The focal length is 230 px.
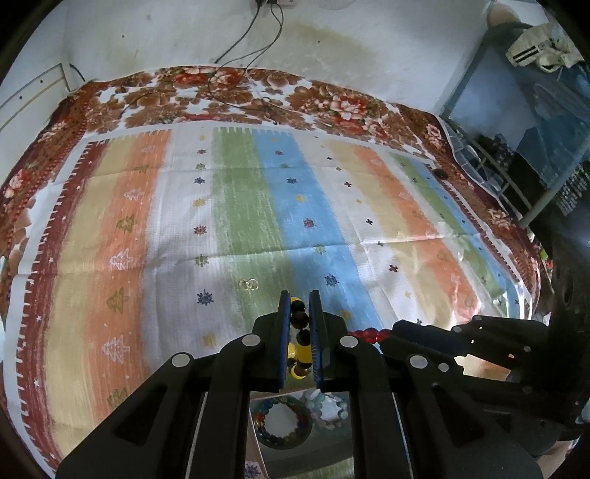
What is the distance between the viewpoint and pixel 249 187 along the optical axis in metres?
0.422

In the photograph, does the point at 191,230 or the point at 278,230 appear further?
the point at 278,230

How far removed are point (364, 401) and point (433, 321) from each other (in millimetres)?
397

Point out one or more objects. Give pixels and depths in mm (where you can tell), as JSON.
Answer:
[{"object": "striped cloth", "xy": [148, 228], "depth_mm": 304}, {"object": "small gold double ring", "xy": [247, 284]}, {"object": "floral blanket", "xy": [332, 99], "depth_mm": 800}]

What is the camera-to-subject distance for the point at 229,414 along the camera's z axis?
0.150 ft

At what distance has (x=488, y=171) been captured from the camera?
0.950 metres

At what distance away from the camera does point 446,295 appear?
40.2cm

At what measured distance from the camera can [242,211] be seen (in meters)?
0.384

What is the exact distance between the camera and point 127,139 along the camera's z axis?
41.3 cm

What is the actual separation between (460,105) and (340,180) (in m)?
1.325

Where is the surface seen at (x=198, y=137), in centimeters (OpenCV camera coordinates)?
(-25.0, -26.3, 48.0)

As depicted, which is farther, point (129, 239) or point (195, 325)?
point (129, 239)

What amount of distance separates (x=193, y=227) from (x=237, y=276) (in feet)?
0.365

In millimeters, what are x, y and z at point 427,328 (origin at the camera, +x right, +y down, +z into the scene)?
(91, 60, 134)

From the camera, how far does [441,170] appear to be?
0.864 meters

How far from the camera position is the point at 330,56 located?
767mm

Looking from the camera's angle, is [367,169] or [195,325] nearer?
[195,325]

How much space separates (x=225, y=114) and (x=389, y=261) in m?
0.610
